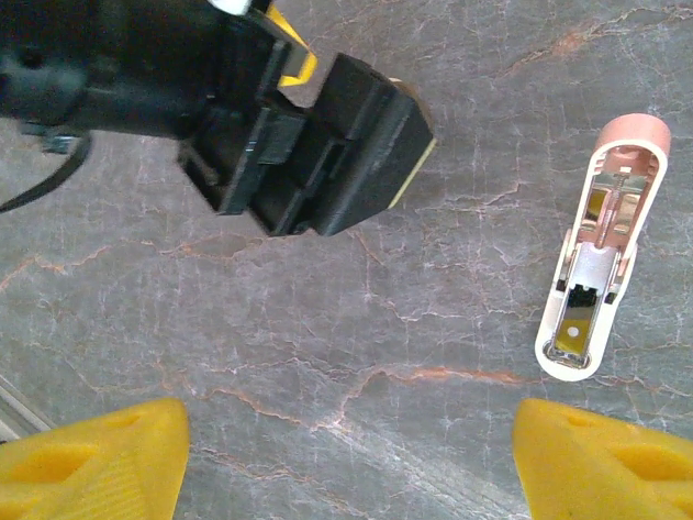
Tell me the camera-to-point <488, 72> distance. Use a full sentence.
The depth of point <488, 72> is 226 mm.
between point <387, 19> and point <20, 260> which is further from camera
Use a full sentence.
Comparing how far point <387, 19> and point <20, 260> are from the camera, the farther is point <20, 260>.
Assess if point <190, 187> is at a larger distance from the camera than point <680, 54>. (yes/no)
Yes.
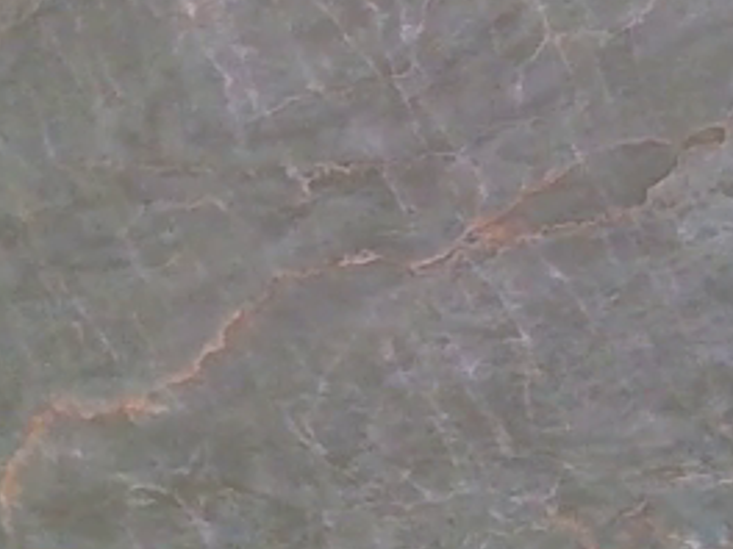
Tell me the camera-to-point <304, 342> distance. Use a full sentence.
The depth of point <304, 342> is 338 mm.
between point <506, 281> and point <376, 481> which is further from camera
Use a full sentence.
Comparing how far point <506, 281> and point <376, 481> are from the camera, the farther is point <376, 481>.
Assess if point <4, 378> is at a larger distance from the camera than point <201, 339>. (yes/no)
Yes.
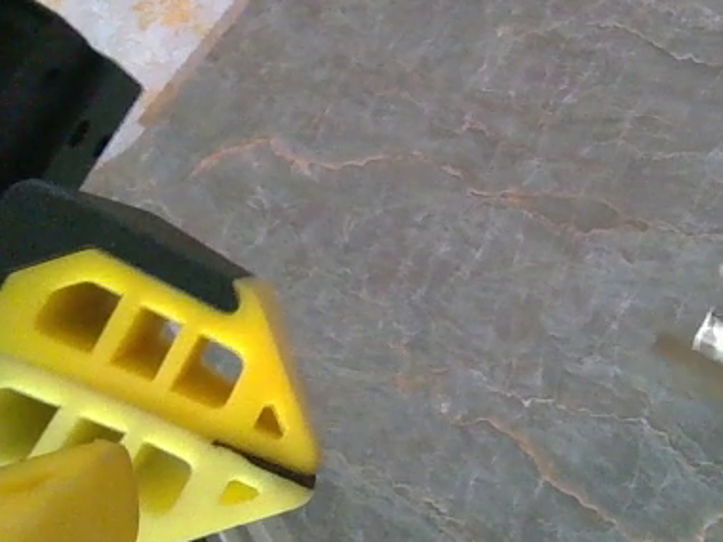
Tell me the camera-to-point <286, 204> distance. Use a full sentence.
The depth of point <286, 204> is 453 mm.
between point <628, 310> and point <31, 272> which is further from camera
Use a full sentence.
Comparing how far point <628, 310> and point <31, 272> are from the camera, the farther is point <628, 310>.
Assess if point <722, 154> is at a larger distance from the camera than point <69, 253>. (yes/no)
Yes.
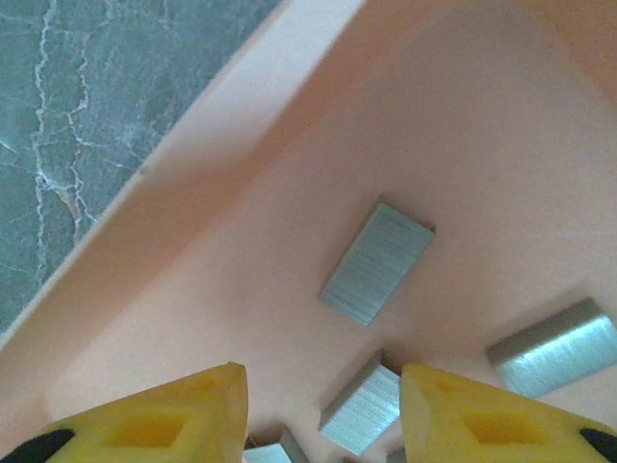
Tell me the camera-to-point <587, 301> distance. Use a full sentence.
The depth of point <587, 301> is 86 mm.
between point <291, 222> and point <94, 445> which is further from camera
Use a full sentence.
Comparing how far point <291, 222> and point <94, 445> are from the camera, the farther is point <291, 222>.
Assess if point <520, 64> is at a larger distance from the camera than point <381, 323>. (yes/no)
No.
